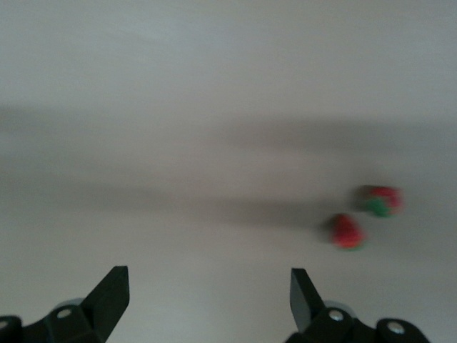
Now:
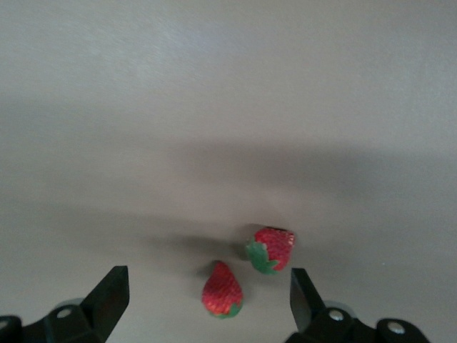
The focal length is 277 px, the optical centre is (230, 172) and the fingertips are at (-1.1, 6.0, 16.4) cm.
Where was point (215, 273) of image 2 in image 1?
[341, 222]
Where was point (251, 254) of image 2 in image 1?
[371, 205]
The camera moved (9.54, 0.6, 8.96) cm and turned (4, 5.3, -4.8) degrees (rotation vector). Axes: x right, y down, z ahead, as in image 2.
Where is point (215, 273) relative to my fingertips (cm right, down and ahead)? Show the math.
Same point in image 1: (341, 222)
Lens distortion: small
With the camera's turn undone = (341, 222) rotated by (-4, -5.3, 4.8) degrees = (309, 248)
Disparity in x = 309 - 215 = 94 px
Pixels from centre = 309 - 230 = 79 px
Depth = (focal length * move right - pixels from centre * move ahead) / disparity = (277 * 9.54 - 79 * 8.96) / 94 = (2642.58 - 707.84) / 94 = 1934.74 / 94 = 20.6 cm
Right of the camera = (x - centre x) * depth / focal length = (215 - 230) * 20.6 / 277 = -1.1 cm
Down from the camera = (y - centre y) * depth / focal length = (273 - 172) * 20.6 / 277 = 7.5 cm
Offset = (right, down, depth) - fingertips = (-1.1, 7.5, 20.6) - (-1.1, 6.0, 16.4) = (0.0, 1.5, 4.2) cm
Would closing now pinch that exact spot? no
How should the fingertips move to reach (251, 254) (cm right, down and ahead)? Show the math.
Same point in image 1: (371, 205)
Lens distortion: small
With the camera's turn undone = (371, 205) rotated by (-4, -5.3, 4.8) degrees = (338, 233)
Disparity in x = 338 - 251 = 87 px
Pixels from centre = 338 - 230 = 108 px
Depth = (focal length * move right - pixels from centre * move ahead) / disparity = (277 * 9.54 - 108 * 8.96) / 87 = (2642.58 - 967.68) / 87 = 1674.9 / 87 = 19.3 cm
Right of the camera = (x - centre x) * depth / focal length = (251 - 230) * 19.3 / 277 = 1.5 cm
Down from the camera = (y - centre y) * depth / focal length = (254 - 172) * 19.3 / 277 = 5.7 cm
Offset = (right, down, depth) - fingertips = (1.5, 5.7, 19.3) - (-1.1, 6.0, 16.4) = (2.6, -0.3, 2.9) cm
Would closing now pinch that exact spot? no
